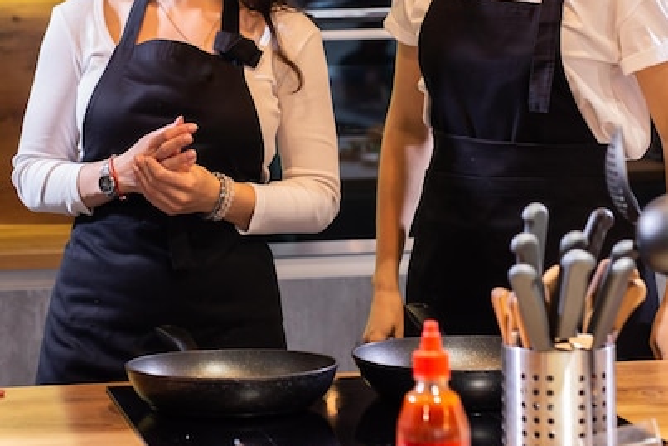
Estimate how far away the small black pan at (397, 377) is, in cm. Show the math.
Opposite edges: (355, 364), (502, 365)
Physical size ≈ 17.8 cm
Size in pixels = √((502 − 355)² + (365 − 364)²) = 147 px
Focal length ≈ 1620 px
Depth = focal length × physical size ÷ size in pixels = 1620 × 17.8 ÷ 147 = 196.2 cm
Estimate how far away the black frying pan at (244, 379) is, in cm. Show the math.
Opposite edges: (128, 380), (333, 380)
Physical size ≈ 23.7 cm
Size in pixels = 333 − 128 = 205 px
Depth = focal length × physical size ÷ size in pixels = 1620 × 23.7 ÷ 205 = 187.3 cm
